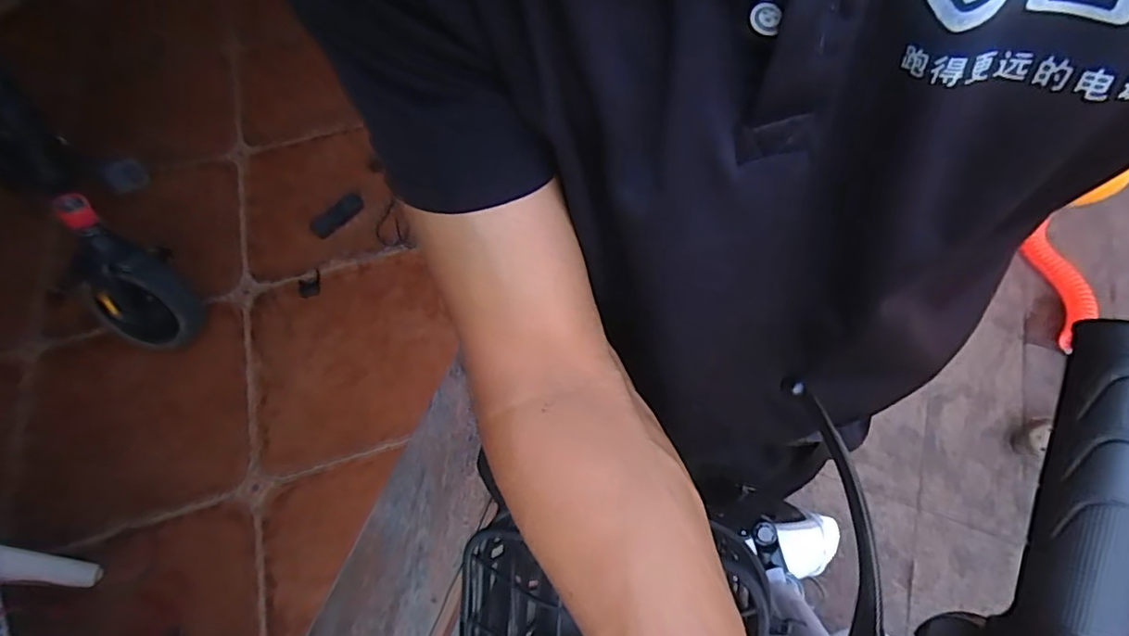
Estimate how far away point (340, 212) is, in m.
1.401
